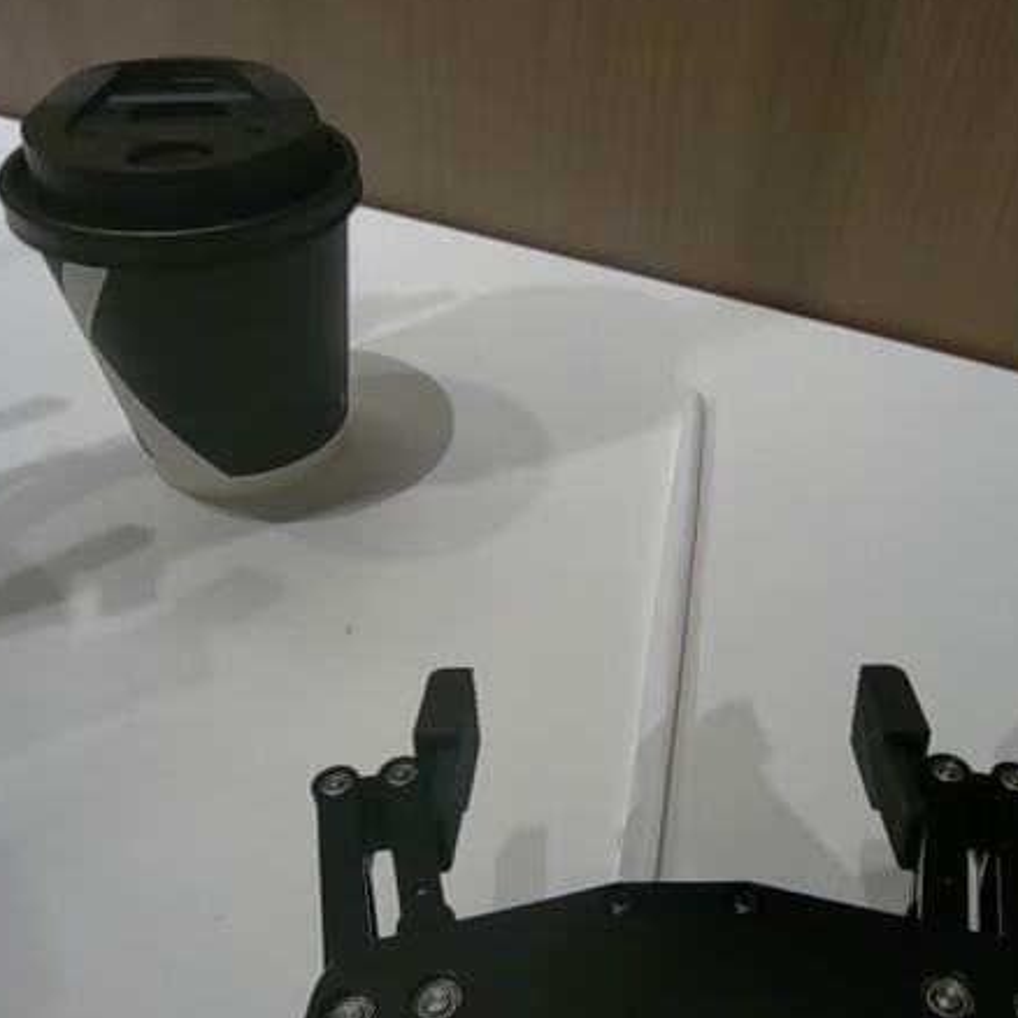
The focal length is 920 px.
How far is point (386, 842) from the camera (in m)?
0.144
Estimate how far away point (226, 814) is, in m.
0.211
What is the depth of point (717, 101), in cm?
35.0
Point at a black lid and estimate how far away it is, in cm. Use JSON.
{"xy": [156, 161], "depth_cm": 21.9}
